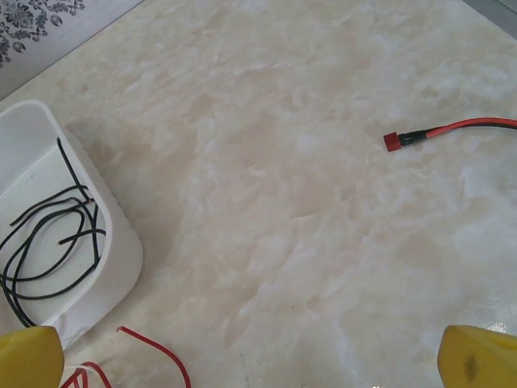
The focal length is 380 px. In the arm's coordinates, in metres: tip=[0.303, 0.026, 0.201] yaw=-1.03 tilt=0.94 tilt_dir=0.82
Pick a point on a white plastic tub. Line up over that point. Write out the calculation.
White plastic tub: pixel (11, 167)
Spot straight below the gripper: (350, 368)
Gap right in the picture: about -0.346 m
Gap up in the picture: about 0.212 m
Picture right, in the arm's axes = (cos(yaw), sin(yaw)) = (cos(-1.03), sin(-1.03)) = (0.515, -0.857)
Picture up, in the arm's axes = (-sin(yaw), cos(yaw)) = (0.857, 0.515)
Move = gap right * picture right + gap up * picture up = -0.346 * (0.515, -0.857) + 0.212 * (0.857, 0.515) = (0.003, 0.406) m
Goal = tip + move = (0.303, 0.026) + (0.003, 0.406) = (0.306, 0.432) m
Length of the move = sqrt(0.003^2 + 0.406^2) = 0.406 m
Lined up already (within 0.02 m)? 0.406 >= 0.02, so no
